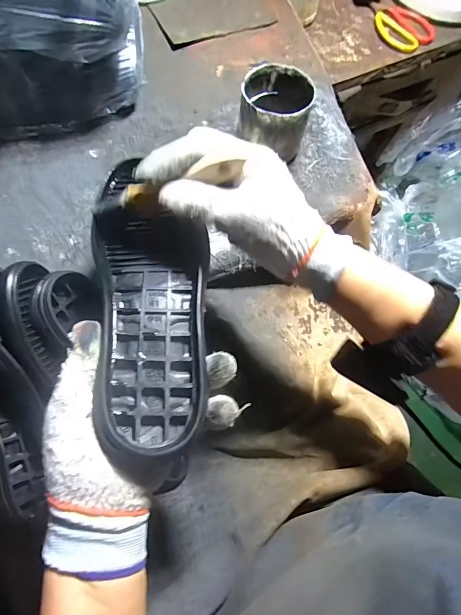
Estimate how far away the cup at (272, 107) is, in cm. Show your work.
Opposite edges: (286, 64), (262, 144)
Real span ≈ 10.7 cm
Span in the image = √((286 − 262)² + (144 − 64)²) = 84 px
Focal length ≈ 380 px
Depth = focal length × real span / span in the image = 380 × 10.7 / 84 = 48.4 cm
